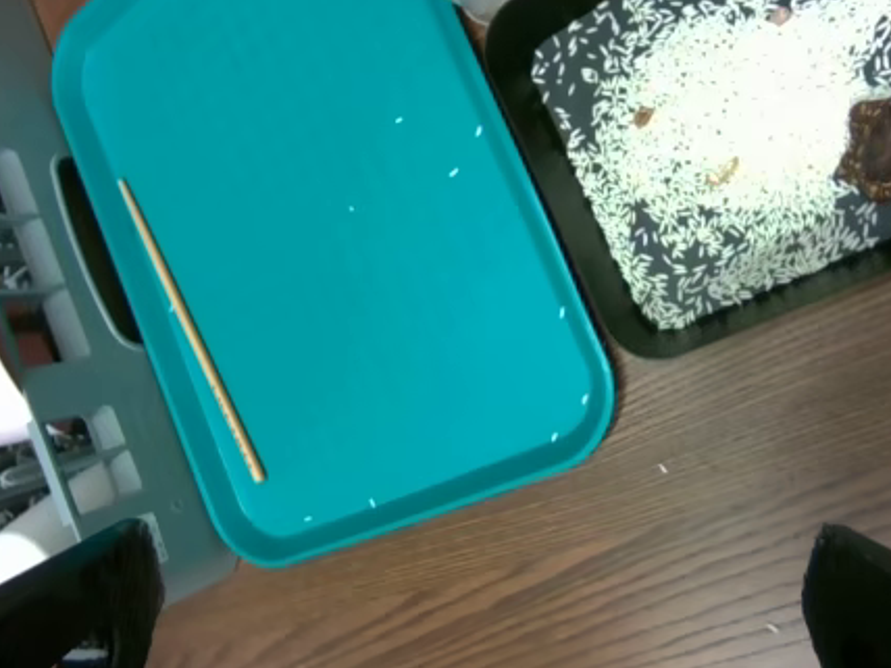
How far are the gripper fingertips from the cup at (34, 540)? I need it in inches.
That's about 16.6 inches.
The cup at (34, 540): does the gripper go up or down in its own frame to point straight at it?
The gripper should go down.
